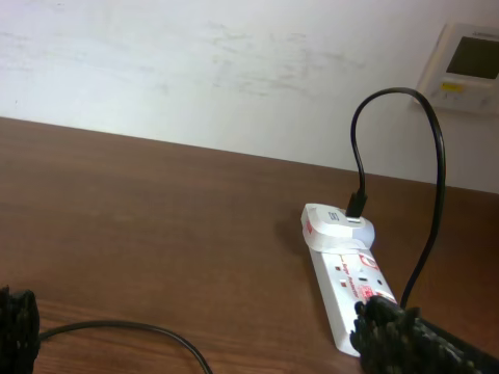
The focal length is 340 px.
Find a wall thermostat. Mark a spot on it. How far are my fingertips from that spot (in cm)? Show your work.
Where the fingertips would meet: pixel (202, 309), depth ≈ 9.5 cm
Wall thermostat: pixel (479, 55), depth ≈ 51.1 cm
Forward = object depth - fingertip depth = 51.1 - 9.5 = 41.6 cm
Right of the fingertips ≈ 42.4 cm
Down from the fingertips ≈ -23.4 cm
Distance = sqrt(forward^2 + right^2 + down^2) = sqrt(41.6^2 + 42.4^2 + (-23.4)^2) = 63.8 cm
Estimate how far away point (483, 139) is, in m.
0.582
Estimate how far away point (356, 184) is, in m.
0.587
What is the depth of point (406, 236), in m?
0.462
